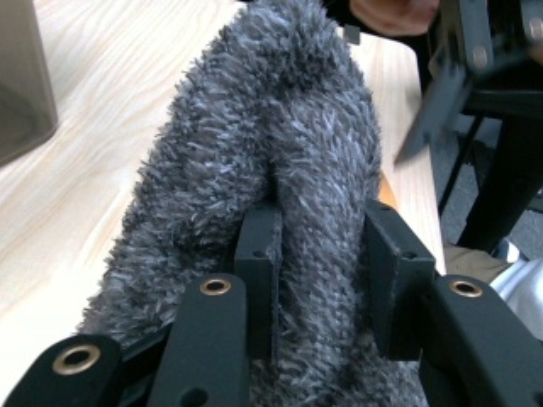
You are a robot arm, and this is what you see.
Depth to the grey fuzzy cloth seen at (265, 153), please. around 3.7 in
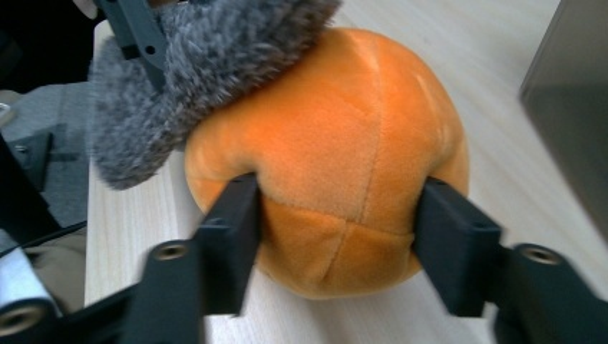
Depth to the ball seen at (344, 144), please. around 3.2 in
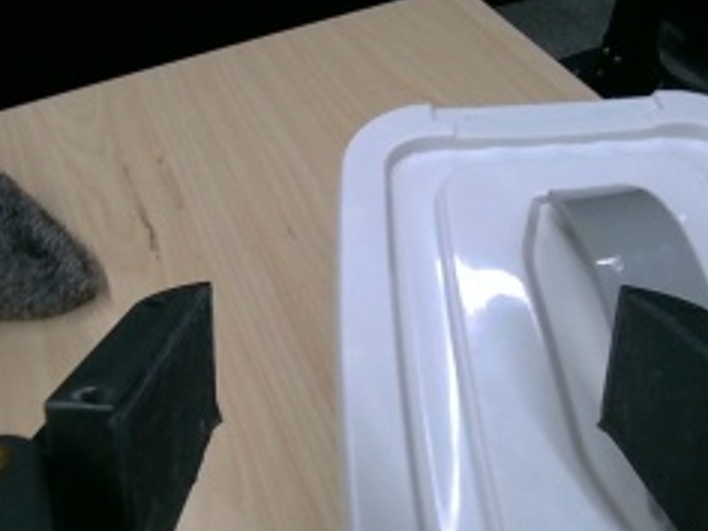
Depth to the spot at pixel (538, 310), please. around 7.9 in
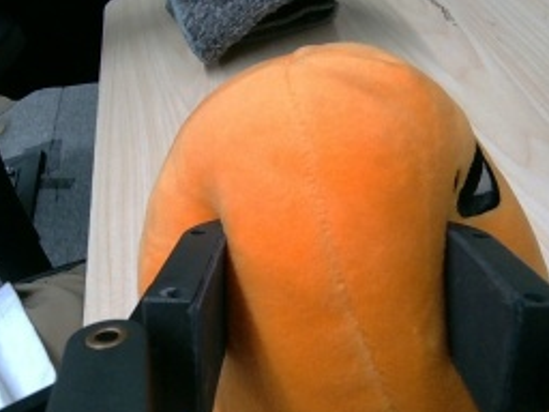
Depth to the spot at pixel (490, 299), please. around 2.8 in
